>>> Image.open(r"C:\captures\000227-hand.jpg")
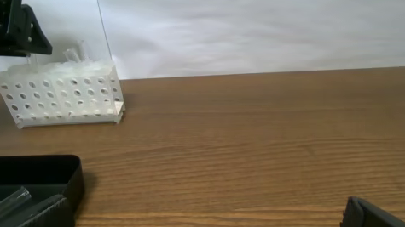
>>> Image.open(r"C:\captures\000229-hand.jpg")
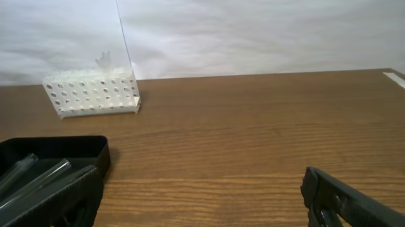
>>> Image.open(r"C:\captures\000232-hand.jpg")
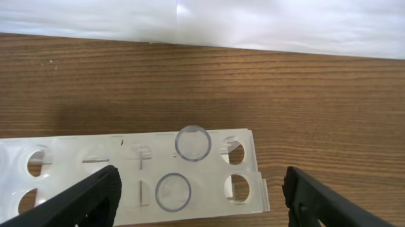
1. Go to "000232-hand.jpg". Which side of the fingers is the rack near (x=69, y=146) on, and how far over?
Something like 84 mm left.
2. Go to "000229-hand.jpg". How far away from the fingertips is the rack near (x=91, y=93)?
432 mm from the fingertips.
